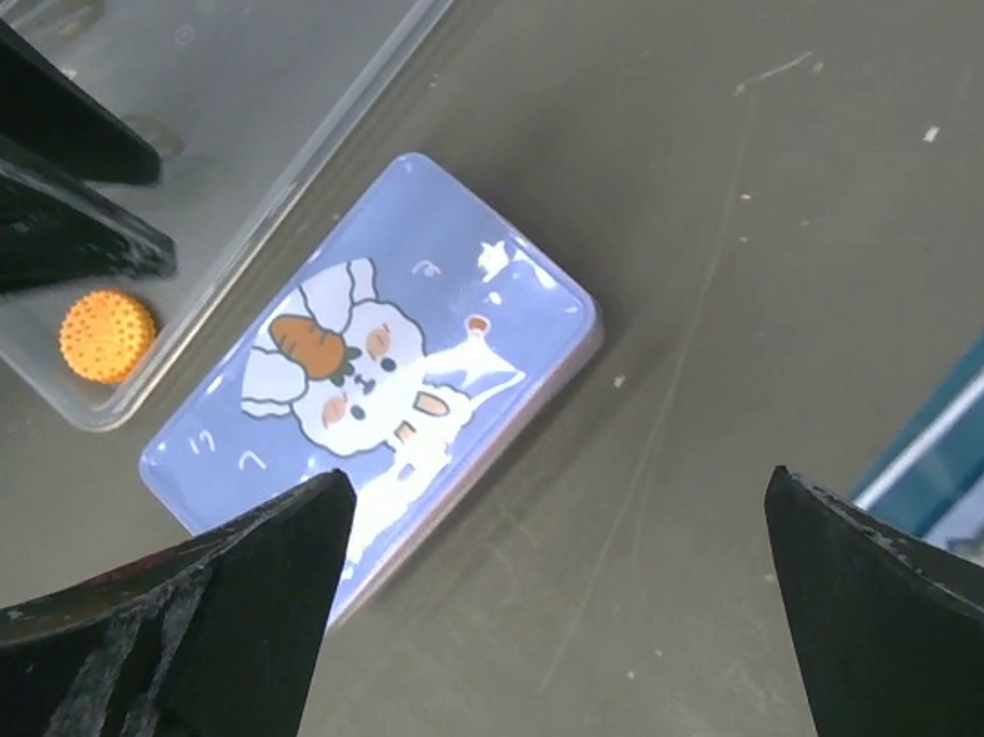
What lateral offset separates the orange cookie at (107, 330) from the gripper's fingertips?

Left: 23.6 centimeters

fingertips to the orange cookie at (107, 330), forward component along the tool axis only?

About 17.5 centimeters

